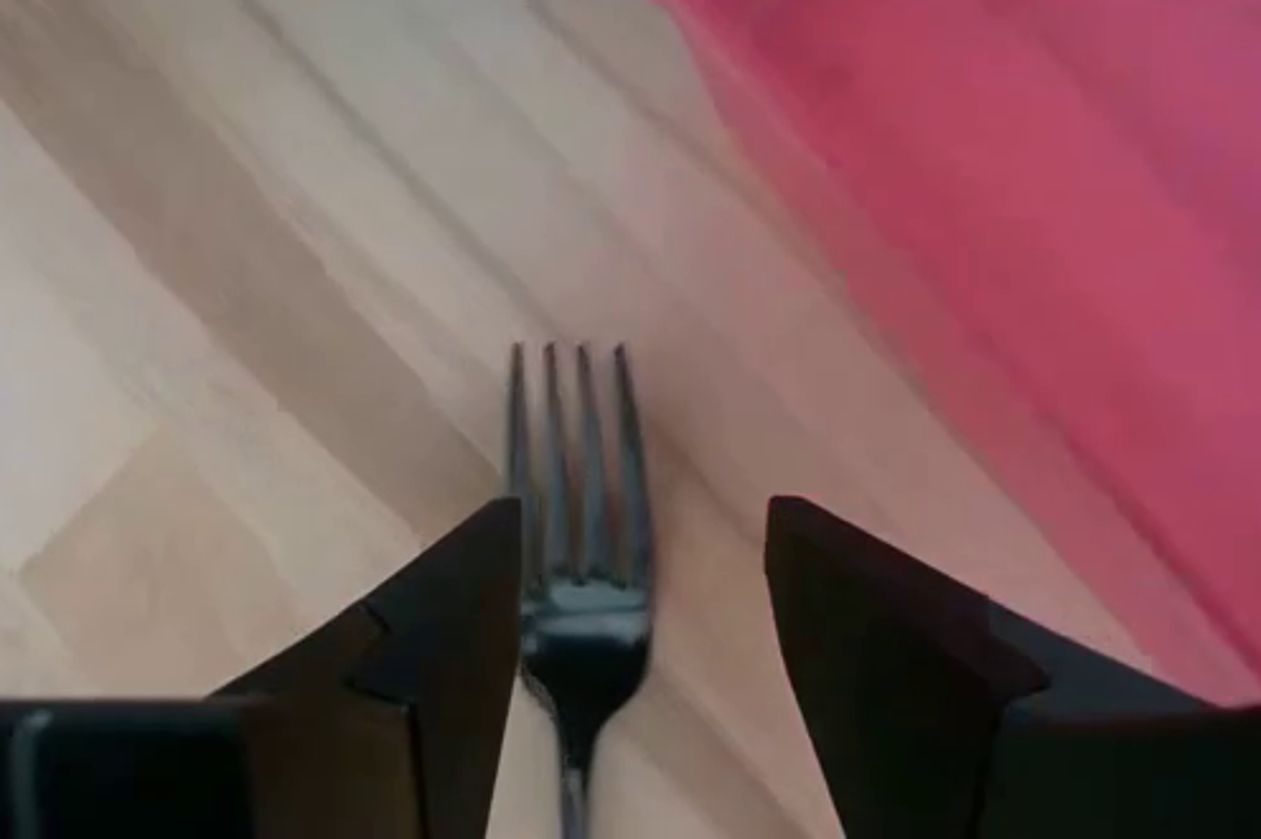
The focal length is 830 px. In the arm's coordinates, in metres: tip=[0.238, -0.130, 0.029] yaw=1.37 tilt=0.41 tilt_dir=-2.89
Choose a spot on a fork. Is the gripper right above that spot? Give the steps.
Fork: pixel (586, 586)
Where the gripper would land: (676, 495)
Gap right in the image ~ -0.016 m
Gap up in the image ~ -0.016 m
Image right, in the arm's axes = (cos(yaw), sin(yaw)) = (cos(1.37), sin(1.37)) = (0.199, 0.980)
Image up, in the arm's axes = (-sin(yaw), cos(yaw)) = (-0.980, 0.199)
Move = gap right * image right + gap up * image up = -0.016 * (0.199, 0.980) + (-0.016) * (-0.980, 0.199) = (0.012, -0.019) m
Goal = tip + move = (0.238, -0.130) + (0.012, -0.019) = (0.250, -0.149) m
Distance to move = sqrt(0.012**2 + (-0.019)**2) = 0.022 m
Lined up (within 0.02 m)? 0.022 >= 0.02, so no
